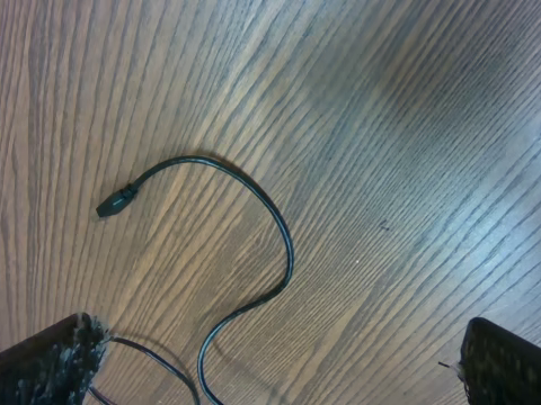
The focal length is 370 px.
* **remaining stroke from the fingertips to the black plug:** 18 centimetres
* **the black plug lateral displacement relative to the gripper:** 13 centimetres to the left
